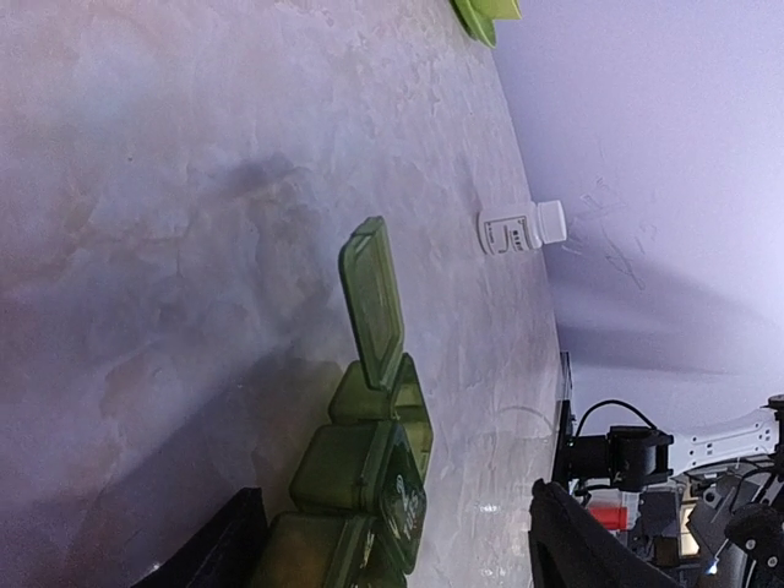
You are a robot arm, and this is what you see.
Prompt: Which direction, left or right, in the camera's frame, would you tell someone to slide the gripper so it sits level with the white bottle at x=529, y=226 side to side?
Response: right

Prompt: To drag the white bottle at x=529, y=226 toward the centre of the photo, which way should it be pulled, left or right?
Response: left

